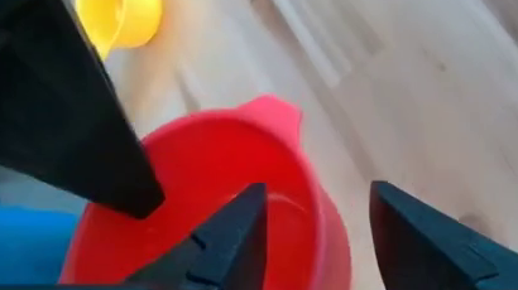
Which way along the image's horizontal axis does the yellow cup located at (126,15) need to go to meet the red cup located at (221,150)? Choose left or right.
[A] right [B] left
-> [A] right
Imagine the robot picked up the yellow cup located at (126,15) and placed it at the red cup located at (221,150). Would it have moved the object closer to the camera or farther from the camera?
[A] closer [B] farther
-> [A] closer
Looking at the frame, which way is the red cup located at (221,150) from the yellow cup located at (126,15), up or down?
[A] down [B] up
-> [A] down
